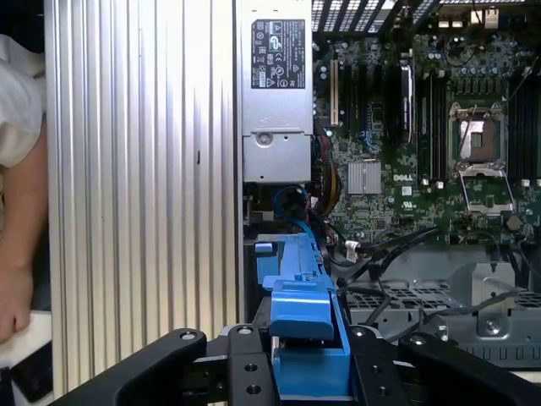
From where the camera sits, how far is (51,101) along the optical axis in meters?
0.48

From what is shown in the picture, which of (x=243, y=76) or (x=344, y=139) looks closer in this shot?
(x=243, y=76)

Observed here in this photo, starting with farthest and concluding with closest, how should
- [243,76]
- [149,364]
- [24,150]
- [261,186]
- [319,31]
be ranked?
[24,150] → [319,31] → [261,186] → [243,76] → [149,364]

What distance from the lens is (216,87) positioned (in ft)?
1.56

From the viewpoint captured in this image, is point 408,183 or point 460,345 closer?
point 460,345

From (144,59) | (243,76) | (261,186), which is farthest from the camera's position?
(144,59)

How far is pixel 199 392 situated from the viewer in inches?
4.08

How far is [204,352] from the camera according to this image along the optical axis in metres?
0.11

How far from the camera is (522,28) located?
1.466 ft

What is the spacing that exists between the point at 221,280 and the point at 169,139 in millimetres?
215

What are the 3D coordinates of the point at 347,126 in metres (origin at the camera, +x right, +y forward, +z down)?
(0.102, 0.450, -0.108)

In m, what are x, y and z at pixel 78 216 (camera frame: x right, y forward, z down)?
(-0.280, 0.482, 0.014)

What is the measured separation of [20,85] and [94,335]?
1.335 feet

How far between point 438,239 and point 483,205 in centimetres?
7.2

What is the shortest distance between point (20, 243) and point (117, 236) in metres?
0.24

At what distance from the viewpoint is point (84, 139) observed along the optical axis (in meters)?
0.48

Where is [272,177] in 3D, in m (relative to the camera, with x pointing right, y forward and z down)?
(0.001, 0.312, -0.027)

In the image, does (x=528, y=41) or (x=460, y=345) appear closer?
(x=460, y=345)

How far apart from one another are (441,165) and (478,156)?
0.188 ft

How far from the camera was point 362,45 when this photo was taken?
1.471 ft

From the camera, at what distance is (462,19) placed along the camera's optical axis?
0.43m

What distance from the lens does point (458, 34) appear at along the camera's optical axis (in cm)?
44.0

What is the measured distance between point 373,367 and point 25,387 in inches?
29.59
